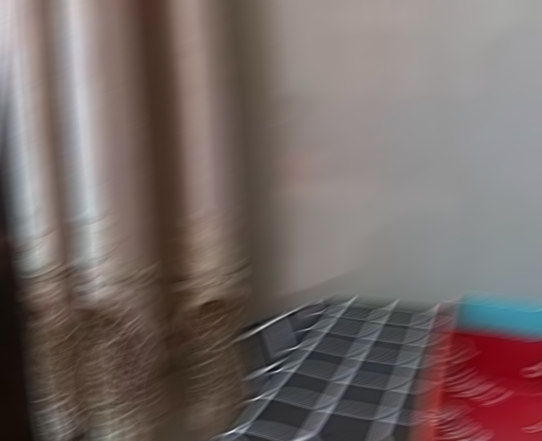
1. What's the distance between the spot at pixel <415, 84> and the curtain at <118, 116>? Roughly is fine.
Best guess: 288 millimetres.
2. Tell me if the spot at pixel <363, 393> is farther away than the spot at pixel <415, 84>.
no
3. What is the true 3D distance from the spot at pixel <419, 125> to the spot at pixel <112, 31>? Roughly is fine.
Around 301 millimetres, point to point.
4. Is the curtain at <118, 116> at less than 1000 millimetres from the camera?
yes
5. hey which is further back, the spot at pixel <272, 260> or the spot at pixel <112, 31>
The spot at pixel <272, 260>, it's more distant.
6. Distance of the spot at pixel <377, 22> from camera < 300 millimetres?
no
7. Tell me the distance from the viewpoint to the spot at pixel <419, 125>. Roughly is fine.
Maybe 602 millimetres.
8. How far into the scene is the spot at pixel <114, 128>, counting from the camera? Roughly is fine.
Around 530 millimetres.
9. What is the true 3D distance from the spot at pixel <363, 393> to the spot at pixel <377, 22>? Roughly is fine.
About 379 millimetres, straight-line.
